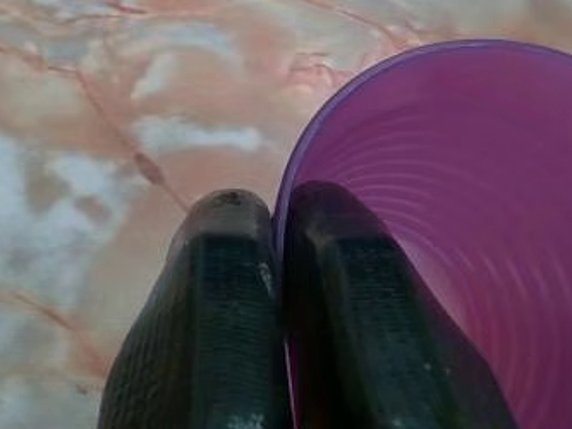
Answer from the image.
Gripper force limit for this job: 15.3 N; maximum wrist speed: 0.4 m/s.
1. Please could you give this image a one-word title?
Grasp
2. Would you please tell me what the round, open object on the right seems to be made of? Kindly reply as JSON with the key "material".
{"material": "plastic"}
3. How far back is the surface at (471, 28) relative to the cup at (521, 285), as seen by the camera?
Around 0.108 m deeper.
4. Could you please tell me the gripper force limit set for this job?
The gripper force limit for this job is 15.3 N.
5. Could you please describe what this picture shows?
Two dark gripper fingers are closed around the rim of a purple, round, open container with a ringed interior, above a marbled surface in pink, orange and white tones.
